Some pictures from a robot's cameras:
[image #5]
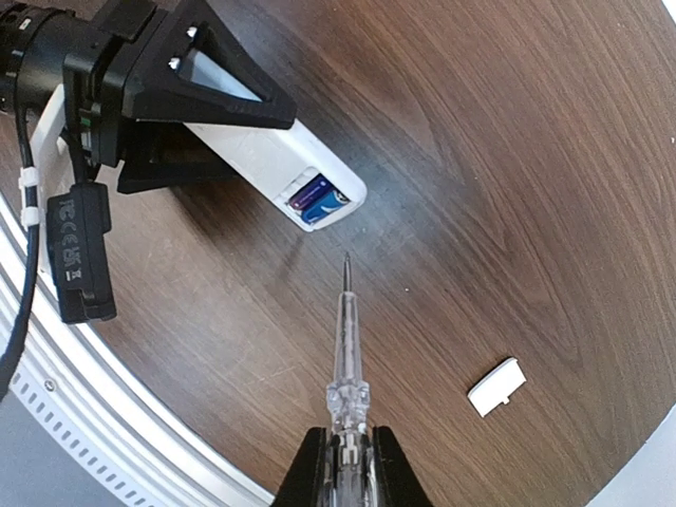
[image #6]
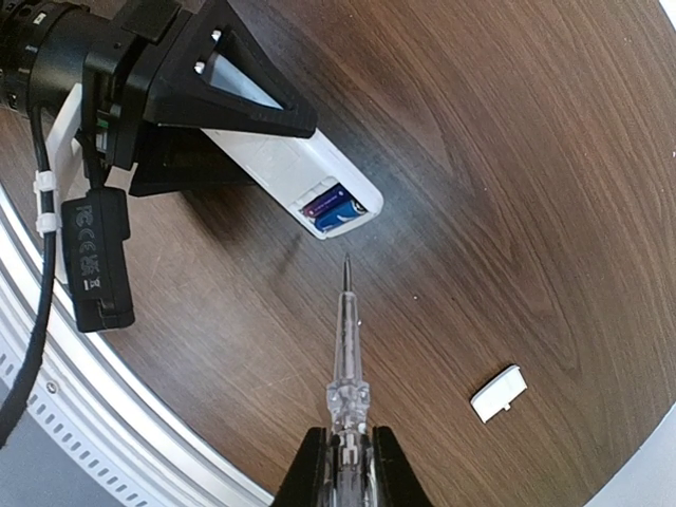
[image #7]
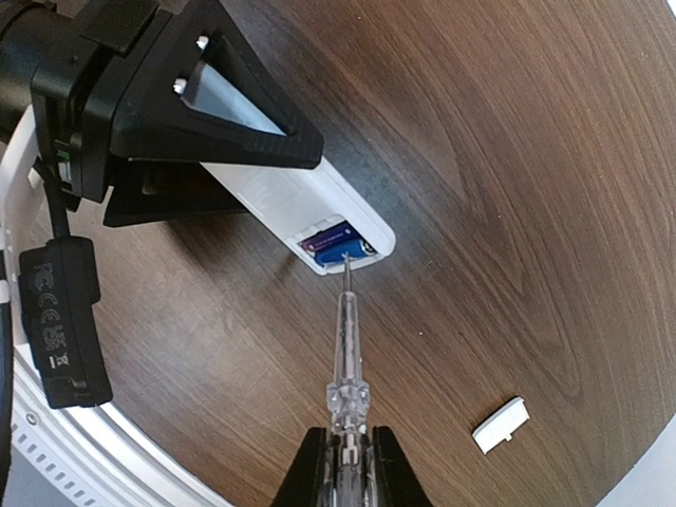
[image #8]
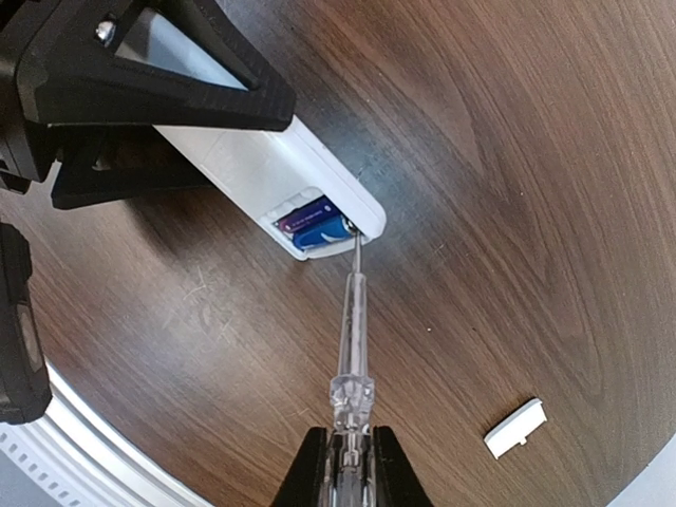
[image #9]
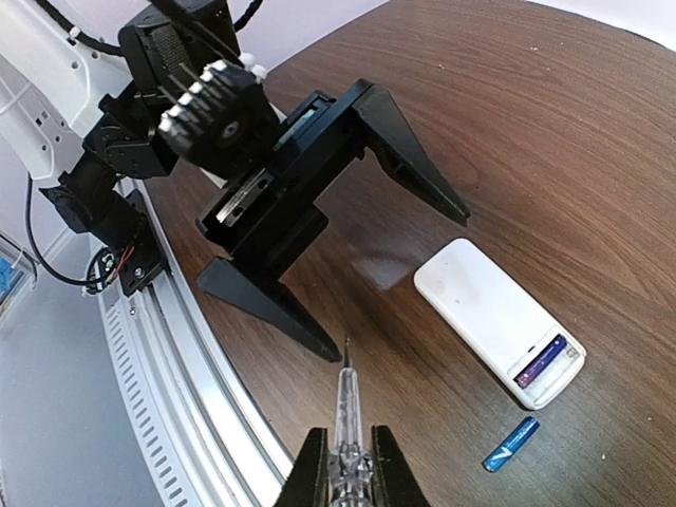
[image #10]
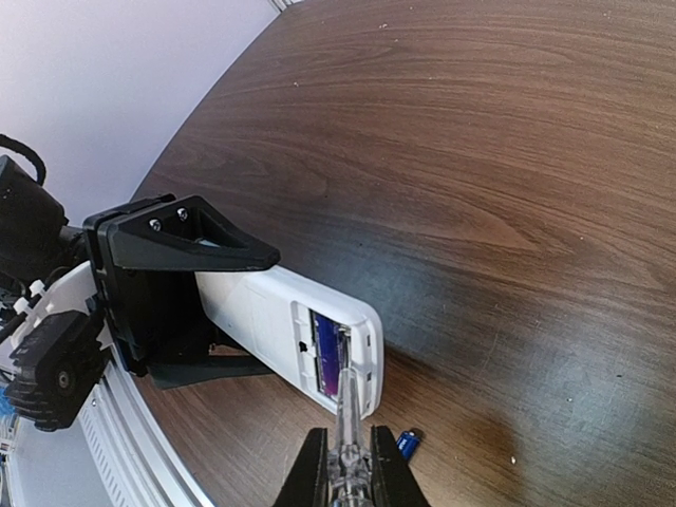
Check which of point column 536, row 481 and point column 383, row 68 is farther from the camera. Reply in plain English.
Point column 383, row 68 is farther.

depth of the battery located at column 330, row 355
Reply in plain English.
Estimated at 13.6 cm.

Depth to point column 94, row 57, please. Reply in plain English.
Approximately 46.6 cm.

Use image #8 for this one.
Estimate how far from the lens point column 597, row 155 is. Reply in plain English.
Maybe 19.1 cm.

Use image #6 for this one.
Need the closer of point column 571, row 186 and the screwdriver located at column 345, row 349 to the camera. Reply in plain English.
Looks like the screwdriver located at column 345, row 349.

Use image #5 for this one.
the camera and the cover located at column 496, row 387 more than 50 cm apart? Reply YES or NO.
NO

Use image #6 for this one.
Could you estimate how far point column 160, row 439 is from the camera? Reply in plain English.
About 23.0 cm from the camera.

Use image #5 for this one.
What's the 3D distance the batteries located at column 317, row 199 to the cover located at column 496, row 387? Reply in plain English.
~20.6 cm

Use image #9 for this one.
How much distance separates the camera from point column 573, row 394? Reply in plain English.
Roughly 19.0 cm from the viewpoint.

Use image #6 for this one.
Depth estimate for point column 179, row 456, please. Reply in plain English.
I'd estimate 23.4 cm.

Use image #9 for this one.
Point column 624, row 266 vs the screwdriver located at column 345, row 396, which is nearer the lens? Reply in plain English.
Should be the screwdriver located at column 345, row 396.

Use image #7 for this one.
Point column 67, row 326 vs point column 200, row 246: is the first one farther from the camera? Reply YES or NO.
NO

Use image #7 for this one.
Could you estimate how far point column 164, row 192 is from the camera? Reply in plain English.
About 15.3 cm from the camera.

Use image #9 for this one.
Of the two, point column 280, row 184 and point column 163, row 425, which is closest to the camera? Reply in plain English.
The closer one is point column 280, row 184.

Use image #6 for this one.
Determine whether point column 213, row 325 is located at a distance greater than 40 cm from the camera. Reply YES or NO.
NO

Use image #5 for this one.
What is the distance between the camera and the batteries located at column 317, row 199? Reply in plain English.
Somewhere near 18.9 cm.

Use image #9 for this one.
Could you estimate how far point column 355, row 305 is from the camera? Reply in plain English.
I'd say 28.0 cm.

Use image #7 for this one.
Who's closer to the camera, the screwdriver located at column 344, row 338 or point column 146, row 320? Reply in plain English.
The screwdriver located at column 344, row 338, by the look of it.

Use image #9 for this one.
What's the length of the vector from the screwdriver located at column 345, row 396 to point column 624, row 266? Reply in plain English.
roughly 24.8 cm

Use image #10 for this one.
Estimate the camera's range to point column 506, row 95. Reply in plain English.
Close to 25.6 cm.

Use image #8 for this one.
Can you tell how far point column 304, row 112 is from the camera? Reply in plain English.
Looks like 16.1 cm.

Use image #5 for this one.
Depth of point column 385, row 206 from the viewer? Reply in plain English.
It's about 23.4 cm away.

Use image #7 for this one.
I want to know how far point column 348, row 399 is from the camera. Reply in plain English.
Maybe 8.8 cm.

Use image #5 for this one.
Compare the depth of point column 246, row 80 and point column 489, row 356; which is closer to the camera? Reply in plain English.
Going with point column 246, row 80.

